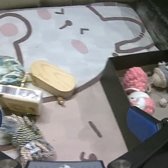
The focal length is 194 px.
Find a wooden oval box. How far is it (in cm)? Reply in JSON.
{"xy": [53, 79], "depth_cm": 35.2}
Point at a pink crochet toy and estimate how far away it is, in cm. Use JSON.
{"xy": [136, 79], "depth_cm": 33.0}
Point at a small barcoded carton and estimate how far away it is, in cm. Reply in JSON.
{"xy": [20, 98], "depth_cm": 28.9}
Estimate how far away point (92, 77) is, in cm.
39.1
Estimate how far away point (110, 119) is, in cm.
33.5
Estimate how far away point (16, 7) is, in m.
0.499
